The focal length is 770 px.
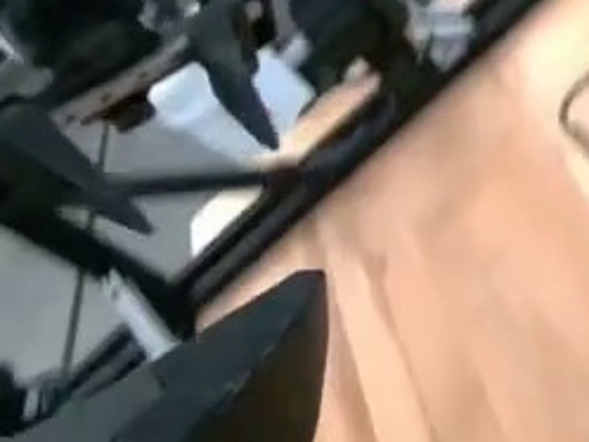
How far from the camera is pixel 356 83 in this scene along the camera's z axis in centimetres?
89.6

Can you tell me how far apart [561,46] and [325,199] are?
0.981 ft

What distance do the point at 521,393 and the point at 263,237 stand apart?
16.06 inches

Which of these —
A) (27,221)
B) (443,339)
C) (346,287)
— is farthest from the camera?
(27,221)

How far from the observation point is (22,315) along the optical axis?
3855mm

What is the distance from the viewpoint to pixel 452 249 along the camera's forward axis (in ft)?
2.069

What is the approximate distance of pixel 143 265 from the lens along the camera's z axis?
0.857 meters

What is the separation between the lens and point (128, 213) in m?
0.369

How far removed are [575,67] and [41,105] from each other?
0.447 m

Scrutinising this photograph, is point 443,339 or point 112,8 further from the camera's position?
point 443,339

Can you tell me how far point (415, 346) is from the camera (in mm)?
603

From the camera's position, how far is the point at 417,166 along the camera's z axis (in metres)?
0.737

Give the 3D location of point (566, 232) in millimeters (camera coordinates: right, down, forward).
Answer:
(201, 9, 543)

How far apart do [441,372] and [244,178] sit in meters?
0.323

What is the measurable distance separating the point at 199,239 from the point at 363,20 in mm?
384

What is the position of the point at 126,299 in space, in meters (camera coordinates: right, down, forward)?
(-0.166, 0.078, 0.834)

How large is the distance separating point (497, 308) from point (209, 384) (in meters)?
0.511

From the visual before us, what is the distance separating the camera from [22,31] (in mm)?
386

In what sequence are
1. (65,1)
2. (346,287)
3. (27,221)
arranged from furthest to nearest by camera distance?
1. (27,221)
2. (346,287)
3. (65,1)

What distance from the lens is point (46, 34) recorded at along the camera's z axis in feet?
1.258

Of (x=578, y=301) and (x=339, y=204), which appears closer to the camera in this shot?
(x=578, y=301)

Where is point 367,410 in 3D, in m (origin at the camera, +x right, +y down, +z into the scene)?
(0.059, 0.147, 0.606)

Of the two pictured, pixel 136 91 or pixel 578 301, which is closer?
pixel 136 91
